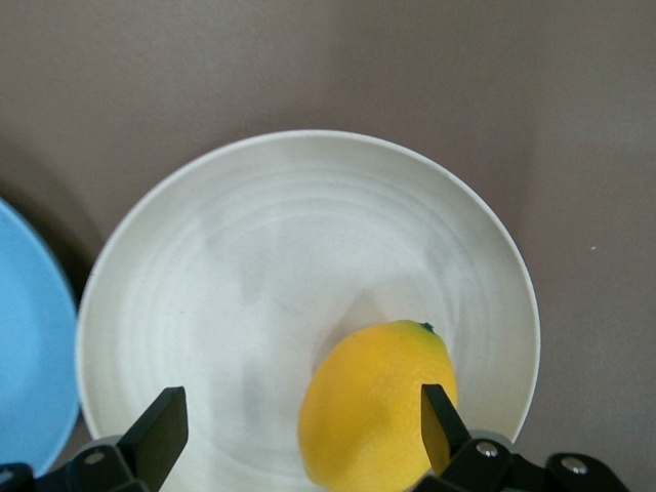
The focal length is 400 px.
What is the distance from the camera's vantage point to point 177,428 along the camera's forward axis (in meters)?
0.139

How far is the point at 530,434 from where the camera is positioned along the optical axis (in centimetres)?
24.0

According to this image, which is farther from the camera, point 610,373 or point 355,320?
point 610,373

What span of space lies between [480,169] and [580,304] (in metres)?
0.101

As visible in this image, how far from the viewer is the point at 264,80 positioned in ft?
0.642

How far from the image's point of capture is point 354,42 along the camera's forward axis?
0.195 meters

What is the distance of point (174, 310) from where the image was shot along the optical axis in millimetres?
198

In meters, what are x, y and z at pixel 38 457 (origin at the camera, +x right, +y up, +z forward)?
(-0.146, -0.105, 0.197)

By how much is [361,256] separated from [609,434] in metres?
0.196

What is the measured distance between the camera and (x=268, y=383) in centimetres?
21.3

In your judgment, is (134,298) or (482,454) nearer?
(482,454)

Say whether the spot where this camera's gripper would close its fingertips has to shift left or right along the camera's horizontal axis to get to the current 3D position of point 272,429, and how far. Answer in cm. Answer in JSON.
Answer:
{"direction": "left", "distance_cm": 2.1}

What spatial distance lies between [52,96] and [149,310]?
0.113 metres

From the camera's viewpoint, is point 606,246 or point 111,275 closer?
point 111,275

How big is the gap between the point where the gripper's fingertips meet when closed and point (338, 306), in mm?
56

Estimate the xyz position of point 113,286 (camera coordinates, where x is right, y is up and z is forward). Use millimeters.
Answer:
(-99, -18, 180)

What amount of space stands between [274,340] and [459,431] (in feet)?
0.382

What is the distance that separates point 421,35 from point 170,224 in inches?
6.06

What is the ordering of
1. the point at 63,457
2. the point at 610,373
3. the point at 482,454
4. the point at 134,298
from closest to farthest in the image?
the point at 482,454 → the point at 134,298 → the point at 63,457 → the point at 610,373

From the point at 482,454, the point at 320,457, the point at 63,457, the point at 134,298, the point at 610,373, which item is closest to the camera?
the point at 482,454

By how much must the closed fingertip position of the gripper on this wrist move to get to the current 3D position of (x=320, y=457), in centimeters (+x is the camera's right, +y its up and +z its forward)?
(0.6, -2.9, 0.3)

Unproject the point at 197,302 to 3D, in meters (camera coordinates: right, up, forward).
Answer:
(-0.068, -0.028, 0.201)

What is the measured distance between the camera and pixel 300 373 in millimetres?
214

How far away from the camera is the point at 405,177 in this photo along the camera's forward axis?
190 millimetres

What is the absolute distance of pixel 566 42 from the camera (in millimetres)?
201

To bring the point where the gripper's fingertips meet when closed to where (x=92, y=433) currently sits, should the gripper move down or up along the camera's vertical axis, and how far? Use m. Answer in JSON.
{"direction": "down", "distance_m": 0.025}
